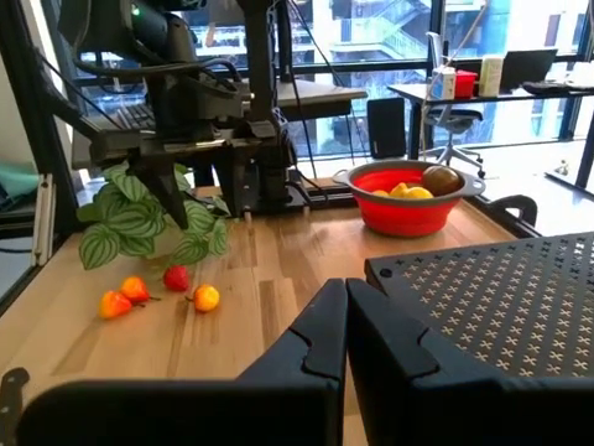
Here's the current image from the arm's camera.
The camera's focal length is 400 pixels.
**the depth at the point at <253, 42>? Give it in mm.**
About 634 mm.

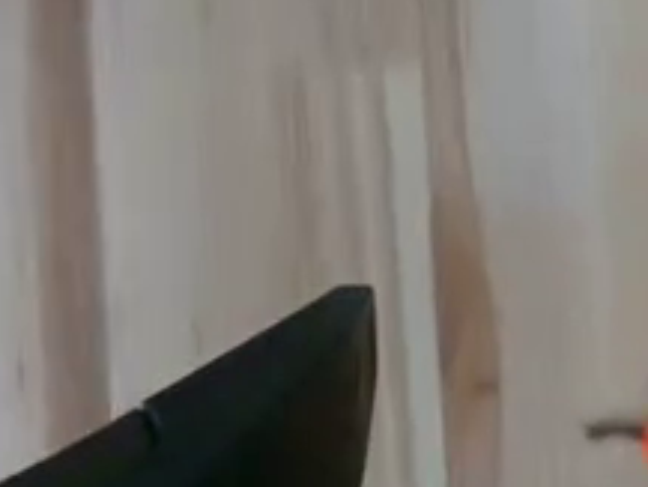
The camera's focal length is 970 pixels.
**the depth at the point at <150, 371>? Give it in mm.**
About 272 mm.

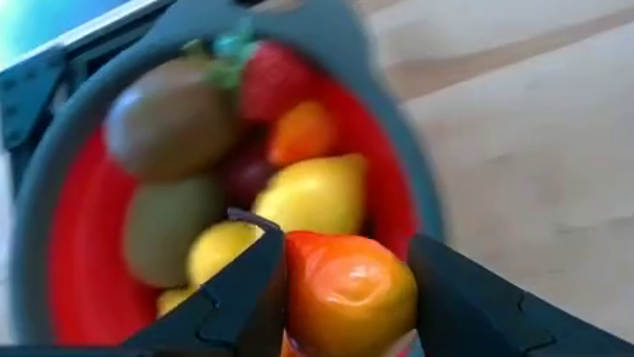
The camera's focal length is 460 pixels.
**the depth at the point at <301, 235>? Give it in mm.**
About 109 mm.

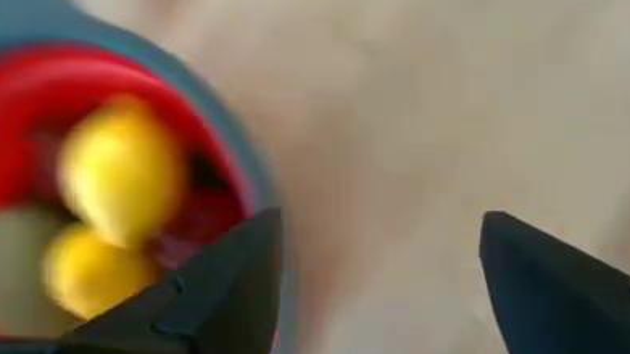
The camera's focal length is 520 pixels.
**the depth at the point at <231, 266>? Give it in mm.**
About 80 mm.

